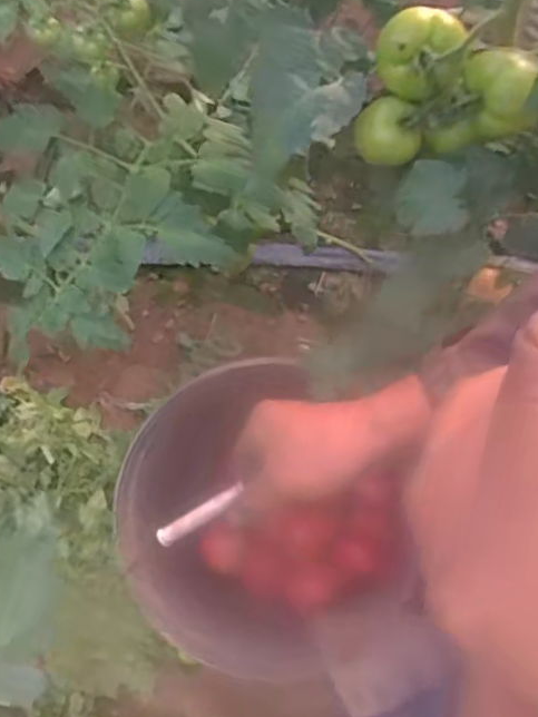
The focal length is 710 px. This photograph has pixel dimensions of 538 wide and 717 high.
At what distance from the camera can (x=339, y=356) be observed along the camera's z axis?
1.64 metres

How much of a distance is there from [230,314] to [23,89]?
96.4cm

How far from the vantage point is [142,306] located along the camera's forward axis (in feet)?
5.18

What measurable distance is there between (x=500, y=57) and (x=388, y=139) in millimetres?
94

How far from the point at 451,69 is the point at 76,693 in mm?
1251

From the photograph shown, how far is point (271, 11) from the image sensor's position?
623 millimetres

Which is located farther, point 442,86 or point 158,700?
point 158,700

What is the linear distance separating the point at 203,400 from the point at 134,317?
3.032 ft

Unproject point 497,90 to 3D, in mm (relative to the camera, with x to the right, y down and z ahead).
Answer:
(160, -189, 501)

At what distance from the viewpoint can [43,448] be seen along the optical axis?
4.556 feet

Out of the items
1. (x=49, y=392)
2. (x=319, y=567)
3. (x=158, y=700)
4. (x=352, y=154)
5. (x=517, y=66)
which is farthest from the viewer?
(x=49, y=392)

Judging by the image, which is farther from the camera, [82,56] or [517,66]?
[82,56]

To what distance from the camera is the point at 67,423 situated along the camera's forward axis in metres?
1.43

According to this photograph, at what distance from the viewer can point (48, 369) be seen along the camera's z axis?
59.84 inches

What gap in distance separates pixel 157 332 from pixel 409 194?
1143mm

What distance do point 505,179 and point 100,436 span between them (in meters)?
1.08

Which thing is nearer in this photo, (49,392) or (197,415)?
(197,415)

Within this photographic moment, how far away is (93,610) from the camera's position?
1327 millimetres

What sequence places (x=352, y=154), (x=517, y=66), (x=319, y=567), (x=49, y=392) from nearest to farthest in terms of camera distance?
(x=517, y=66), (x=352, y=154), (x=319, y=567), (x=49, y=392)

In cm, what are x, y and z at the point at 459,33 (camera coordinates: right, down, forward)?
(13.5, -23.1, 50.4)

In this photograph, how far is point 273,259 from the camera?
63.74 inches

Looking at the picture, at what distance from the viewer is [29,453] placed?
4.530 ft

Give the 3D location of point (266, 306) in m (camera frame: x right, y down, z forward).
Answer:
(-0.006, -0.120, 1.622)
